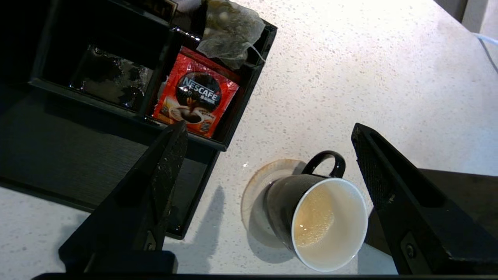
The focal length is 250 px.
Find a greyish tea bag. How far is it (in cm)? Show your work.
Location: (230, 34)
Edges: (206, 22), (253, 44)
Span in pixels = √((253 − 206)² + (44 − 22)²) = 52 px
Actual span ≈ 4.3 cm
Distance = focal length × actual span ÷ span in pixels = 250 × 4.3 ÷ 52 = 20.7 cm
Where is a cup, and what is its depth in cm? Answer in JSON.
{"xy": [323, 221], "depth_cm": 28.9}
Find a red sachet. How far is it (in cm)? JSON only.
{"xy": [196, 99], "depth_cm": 25.4}
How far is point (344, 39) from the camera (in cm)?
37.3
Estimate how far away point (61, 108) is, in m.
0.253
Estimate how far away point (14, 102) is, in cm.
23.9
